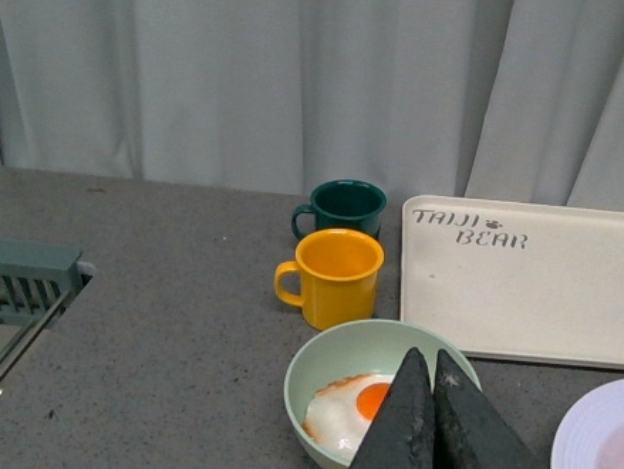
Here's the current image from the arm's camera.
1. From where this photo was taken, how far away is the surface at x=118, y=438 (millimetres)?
414 mm
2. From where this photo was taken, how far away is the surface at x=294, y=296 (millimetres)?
520 mm
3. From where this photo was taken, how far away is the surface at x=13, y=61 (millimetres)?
690 mm
